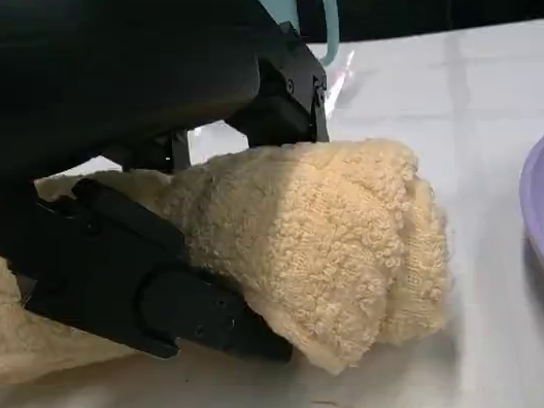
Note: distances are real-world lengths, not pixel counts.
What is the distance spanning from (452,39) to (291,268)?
1.128 feet

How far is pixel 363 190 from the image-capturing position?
0.104 meters

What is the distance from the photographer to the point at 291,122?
0.125 metres

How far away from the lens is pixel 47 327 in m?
0.111

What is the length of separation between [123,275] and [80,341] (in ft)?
0.148

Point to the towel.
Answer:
[333, 244]

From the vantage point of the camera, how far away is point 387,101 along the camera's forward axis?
0.282 meters

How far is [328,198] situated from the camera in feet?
0.334

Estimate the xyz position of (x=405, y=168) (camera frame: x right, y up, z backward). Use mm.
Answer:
(36, 10, -110)

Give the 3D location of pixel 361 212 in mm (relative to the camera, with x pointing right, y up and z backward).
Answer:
(22, -2, -100)

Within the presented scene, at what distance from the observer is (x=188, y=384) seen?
135mm

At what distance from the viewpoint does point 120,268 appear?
84mm

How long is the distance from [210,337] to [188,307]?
0.035ft

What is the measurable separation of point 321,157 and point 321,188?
0.039ft

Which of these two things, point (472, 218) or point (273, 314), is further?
point (472, 218)

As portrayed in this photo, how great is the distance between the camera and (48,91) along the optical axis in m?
0.053

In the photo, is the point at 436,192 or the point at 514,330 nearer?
the point at 514,330

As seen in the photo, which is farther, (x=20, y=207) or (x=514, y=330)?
(x=514, y=330)
